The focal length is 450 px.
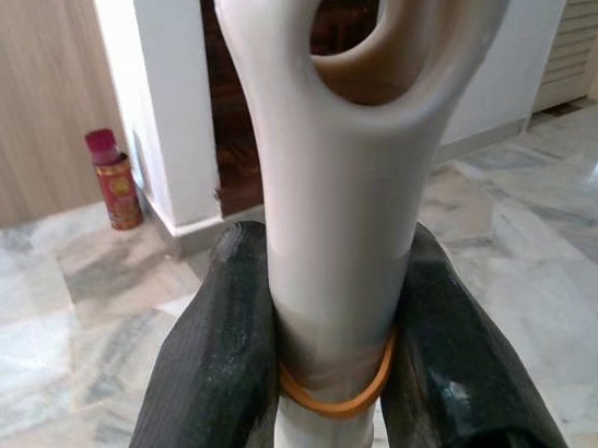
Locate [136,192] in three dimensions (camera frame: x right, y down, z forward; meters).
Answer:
(-0.492, -0.094, 1.330)

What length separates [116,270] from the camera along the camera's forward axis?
1204 millimetres

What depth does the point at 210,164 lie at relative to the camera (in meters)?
1.15

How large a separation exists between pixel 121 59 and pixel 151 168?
11.31 inches

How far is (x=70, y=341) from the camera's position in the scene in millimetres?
1011

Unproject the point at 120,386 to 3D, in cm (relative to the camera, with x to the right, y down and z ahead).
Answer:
(-37.0, 33.7, 92.0)

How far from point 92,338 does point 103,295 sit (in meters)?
0.14

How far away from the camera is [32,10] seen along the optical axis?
3.680 ft

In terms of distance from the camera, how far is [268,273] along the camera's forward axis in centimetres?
6.9

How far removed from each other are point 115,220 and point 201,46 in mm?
624

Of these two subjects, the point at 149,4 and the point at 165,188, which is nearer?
the point at 149,4

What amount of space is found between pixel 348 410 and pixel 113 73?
1.40 m

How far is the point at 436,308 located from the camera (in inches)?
2.58

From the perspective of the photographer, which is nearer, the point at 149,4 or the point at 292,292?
the point at 292,292

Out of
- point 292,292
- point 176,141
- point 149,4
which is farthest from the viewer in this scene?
point 176,141

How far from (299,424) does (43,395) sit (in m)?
1.03

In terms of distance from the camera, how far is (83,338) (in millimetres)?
1016

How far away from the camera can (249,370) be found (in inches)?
2.25

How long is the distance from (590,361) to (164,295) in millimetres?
979

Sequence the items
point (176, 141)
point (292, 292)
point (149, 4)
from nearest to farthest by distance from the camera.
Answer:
1. point (292, 292)
2. point (149, 4)
3. point (176, 141)

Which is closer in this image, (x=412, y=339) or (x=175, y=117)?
(x=412, y=339)

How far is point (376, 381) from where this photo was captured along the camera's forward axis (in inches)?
2.79

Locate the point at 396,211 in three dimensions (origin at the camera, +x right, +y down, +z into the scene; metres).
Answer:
(0.012, -0.002, 0.056)
